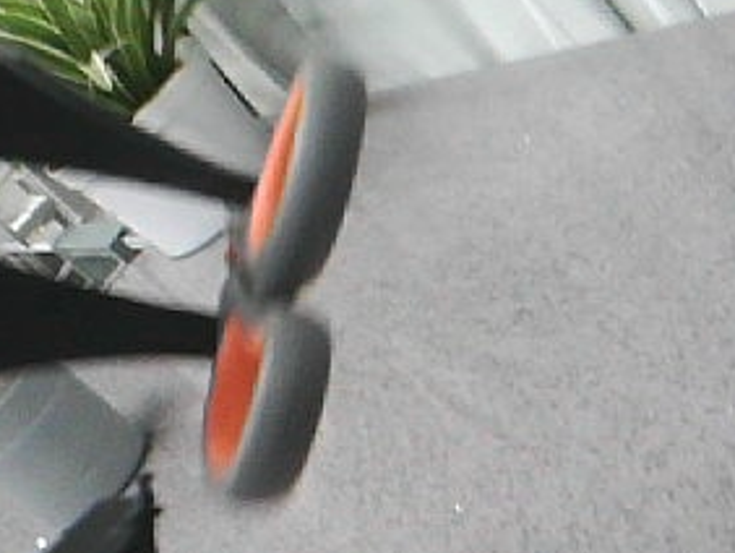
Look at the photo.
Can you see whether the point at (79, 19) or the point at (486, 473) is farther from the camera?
Between the point at (79, 19) and the point at (486, 473), the object deeper in the scene is the point at (79, 19).

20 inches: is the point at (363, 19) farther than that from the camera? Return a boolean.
True

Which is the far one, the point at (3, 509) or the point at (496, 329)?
Of the point at (3, 509) and the point at (496, 329), the more distant from the viewpoint is the point at (3, 509).

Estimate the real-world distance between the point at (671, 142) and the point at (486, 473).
The distance separating the point at (671, 142) and the point at (486, 473) is roughly 9.1 inches.

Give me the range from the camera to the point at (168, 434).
Relative to the camera, the point at (168, 434) sits at a depth of 36.4 inches.

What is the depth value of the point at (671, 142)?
Relative to the camera, the point at (671, 142) sits at a depth of 28.0 inches.

